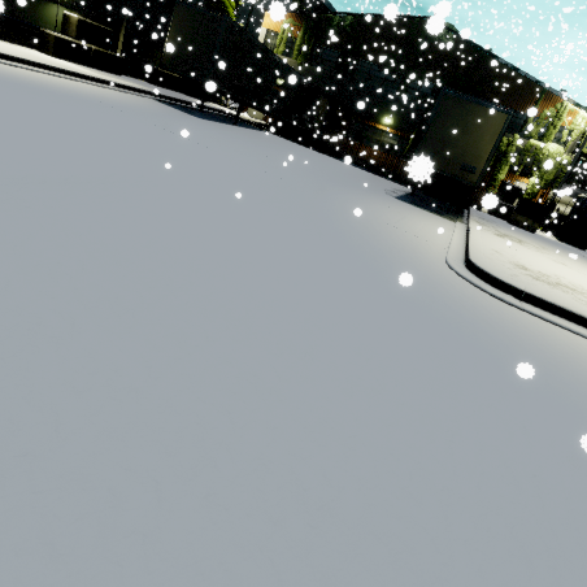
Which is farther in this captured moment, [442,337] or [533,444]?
[442,337]

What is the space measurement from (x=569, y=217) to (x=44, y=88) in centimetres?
2563

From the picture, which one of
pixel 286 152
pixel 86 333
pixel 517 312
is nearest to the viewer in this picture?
pixel 86 333

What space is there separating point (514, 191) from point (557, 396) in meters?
20.5

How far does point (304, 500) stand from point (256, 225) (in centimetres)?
473

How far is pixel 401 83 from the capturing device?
28248mm

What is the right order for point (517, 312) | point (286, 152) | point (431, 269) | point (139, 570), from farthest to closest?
point (286, 152) → point (431, 269) → point (517, 312) → point (139, 570)

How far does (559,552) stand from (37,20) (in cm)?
2413

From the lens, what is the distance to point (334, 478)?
7.93 feet

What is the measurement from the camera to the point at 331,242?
698 centimetres

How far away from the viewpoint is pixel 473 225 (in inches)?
539

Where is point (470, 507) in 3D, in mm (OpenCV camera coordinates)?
(1082, 1285, 2549)

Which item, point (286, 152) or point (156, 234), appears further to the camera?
point (286, 152)

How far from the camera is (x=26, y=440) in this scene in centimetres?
204

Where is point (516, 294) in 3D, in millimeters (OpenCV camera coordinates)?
(4076, -11, 7404)

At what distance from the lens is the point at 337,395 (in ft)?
10.2

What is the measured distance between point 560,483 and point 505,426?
0.55 metres

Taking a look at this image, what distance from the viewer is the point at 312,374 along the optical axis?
327cm

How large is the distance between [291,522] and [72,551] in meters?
0.94

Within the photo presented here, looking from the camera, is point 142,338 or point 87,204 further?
point 87,204

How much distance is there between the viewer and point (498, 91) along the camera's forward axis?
26179 mm

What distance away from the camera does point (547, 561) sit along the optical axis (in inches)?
93.4

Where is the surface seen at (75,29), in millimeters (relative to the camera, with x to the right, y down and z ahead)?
(-9629, -11817, 18311)
